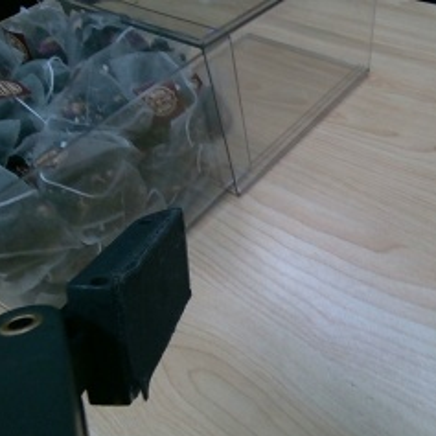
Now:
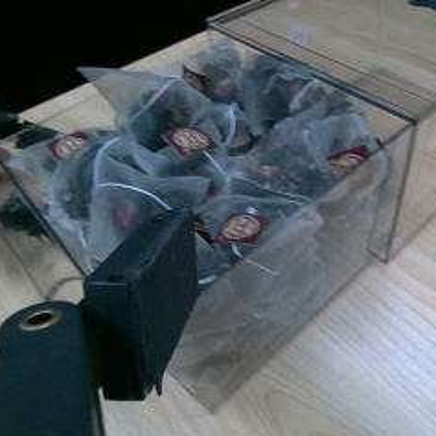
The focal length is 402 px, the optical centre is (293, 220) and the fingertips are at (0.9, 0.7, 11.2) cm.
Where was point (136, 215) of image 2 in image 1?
out of view
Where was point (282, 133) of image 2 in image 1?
[83, 71]
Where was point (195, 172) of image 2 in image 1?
[8, 117]
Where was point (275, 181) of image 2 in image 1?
[82, 115]
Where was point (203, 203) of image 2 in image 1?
[18, 144]
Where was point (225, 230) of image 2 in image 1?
[36, 163]
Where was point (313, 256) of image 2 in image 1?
[140, 184]
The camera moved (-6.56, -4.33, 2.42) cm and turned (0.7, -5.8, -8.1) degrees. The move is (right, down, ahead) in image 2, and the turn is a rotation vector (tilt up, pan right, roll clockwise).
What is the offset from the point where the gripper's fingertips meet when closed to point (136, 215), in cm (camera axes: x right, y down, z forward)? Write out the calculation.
Match in image 1: out of view, so can't triangulate
Estimated depth ≈ 17.2 cm
Right of the camera = (x - centre x) × depth / focal length = (136 - 293) × 17.2 / 402 = -6.7 cm
Down from the camera = (y - centre y) × depth / focal length = (215 - 220) × 17.2 / 402 = -0.2 cm
Offset = (right, down, depth) - fingertips = (-6.7, -0.2, 17.2) - (0.9, 0.7, 11.2) = (-7.6, -0.9, 6.0) cm
Would closing now pinch that exact spot? no
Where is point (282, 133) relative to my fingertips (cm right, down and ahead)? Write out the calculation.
Match in image 1: (83, 71)
Lens distortion: small
With the camera's turn undone = (83, 71) rotated by (-0.7, 5.8, 8.1) degrees = (154, 59)
Shift in x = 154 - 282 = -128 px
Pixels from centre = 154 - 293 = -139 px
Depth = (focal length × move right - pixels from centre × move ahead) / shift = (402 × (-6.56) - (-139) × 2.42) / (-128) = (-2637.12 - (-336.38)) / (-128) = -2300.74 / (-128) = 18.0 cm
Right of the camera = (x - centre x) × depth / focal length = (282 - 293) × 18.0 / 402 = -0.5 cm
Down from the camera = (y - centre y) × depth / focal length = (133 - 220) × 18.0 / 402 = -3.9 cm
Offset = (right, down, depth) - fingertips = (-0.5, -3.9, 18.0) - (0.9, 0.7, 11.2) = (-1.4, -4.6, 6.8) cm
Would closing now pinch that exact spot? no
